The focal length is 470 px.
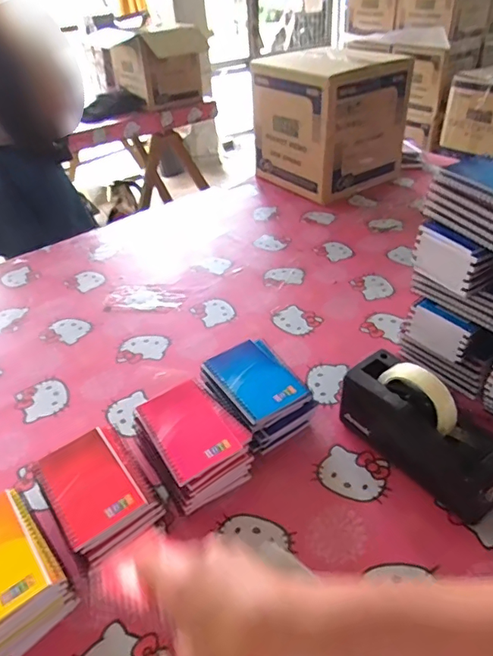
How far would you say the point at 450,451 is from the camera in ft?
1.683

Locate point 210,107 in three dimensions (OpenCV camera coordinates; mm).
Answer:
(-167, -1024, 2190)

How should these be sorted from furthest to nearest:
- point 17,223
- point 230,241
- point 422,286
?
point 17,223, point 230,241, point 422,286

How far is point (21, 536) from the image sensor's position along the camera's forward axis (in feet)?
1.561

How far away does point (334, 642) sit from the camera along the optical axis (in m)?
0.288

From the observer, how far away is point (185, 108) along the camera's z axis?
208.6cm

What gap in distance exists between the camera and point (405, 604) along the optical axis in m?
0.292

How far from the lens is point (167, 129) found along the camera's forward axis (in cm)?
209.4

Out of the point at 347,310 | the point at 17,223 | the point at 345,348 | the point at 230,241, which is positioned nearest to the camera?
the point at 345,348

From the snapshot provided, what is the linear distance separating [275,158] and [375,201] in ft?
0.947

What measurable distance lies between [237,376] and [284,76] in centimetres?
83.4

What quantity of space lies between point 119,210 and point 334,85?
1644 mm

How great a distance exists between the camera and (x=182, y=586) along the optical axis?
1.028ft

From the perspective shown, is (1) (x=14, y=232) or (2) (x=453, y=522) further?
(1) (x=14, y=232)

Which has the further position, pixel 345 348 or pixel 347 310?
pixel 347 310

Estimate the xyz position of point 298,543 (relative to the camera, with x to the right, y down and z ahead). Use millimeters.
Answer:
(57, 236, 517)

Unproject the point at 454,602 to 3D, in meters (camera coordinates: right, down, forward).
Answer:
(0.128, 0.169, 0.291)

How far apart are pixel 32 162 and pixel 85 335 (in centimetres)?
109.3

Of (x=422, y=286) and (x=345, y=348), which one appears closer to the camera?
(x=422, y=286)

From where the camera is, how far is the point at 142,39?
182.1cm

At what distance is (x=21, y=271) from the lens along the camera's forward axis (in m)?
1.021

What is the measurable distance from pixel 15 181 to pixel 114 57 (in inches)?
32.41

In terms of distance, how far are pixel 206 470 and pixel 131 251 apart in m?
0.665
